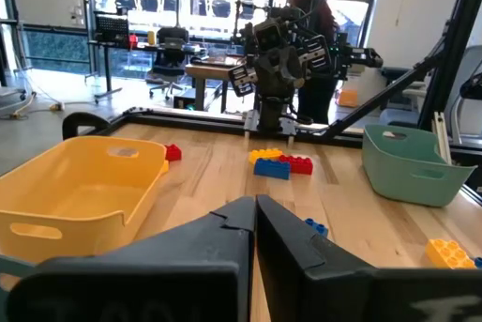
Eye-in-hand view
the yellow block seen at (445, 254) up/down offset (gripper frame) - down 17.4 cm
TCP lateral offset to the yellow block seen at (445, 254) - right 24.7 cm
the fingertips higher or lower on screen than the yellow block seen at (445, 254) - higher
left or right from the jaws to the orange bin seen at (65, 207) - left
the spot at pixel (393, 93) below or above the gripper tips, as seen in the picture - above
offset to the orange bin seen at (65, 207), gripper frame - left 22.5 cm, down 14.7 cm and forward 25.8 cm
